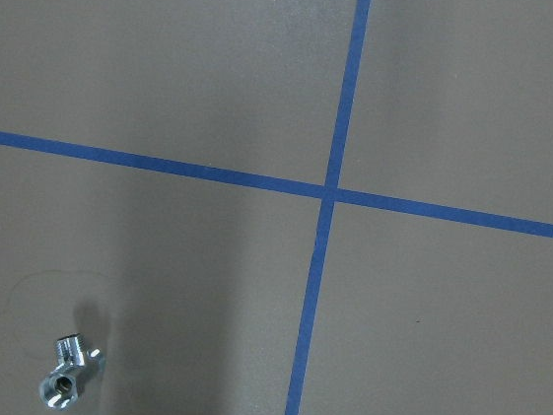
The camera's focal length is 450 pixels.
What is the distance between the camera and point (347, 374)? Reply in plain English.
From where the picture was taken, point (347, 374) is about 34.8 centimeters away.
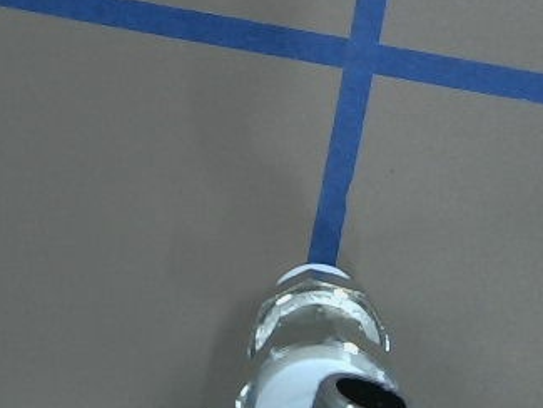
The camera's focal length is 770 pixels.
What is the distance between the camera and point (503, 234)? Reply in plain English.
From where the picture was taken, point (503, 234) is about 26.1 centimeters away.
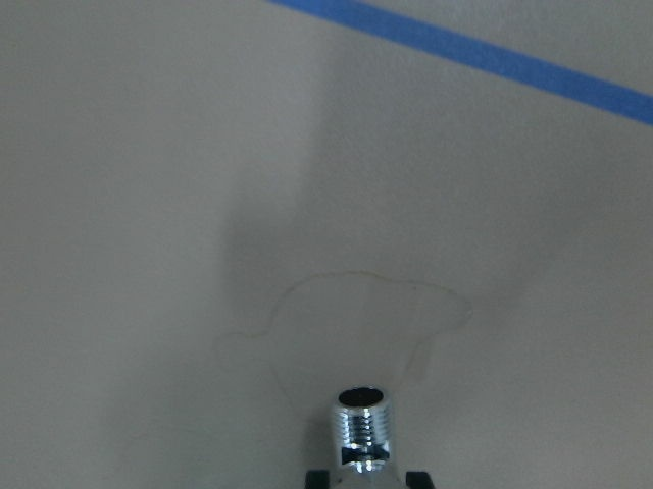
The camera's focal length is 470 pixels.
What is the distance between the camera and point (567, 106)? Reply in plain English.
From where the picture was taken, point (567, 106) is about 18.7 centimeters away.
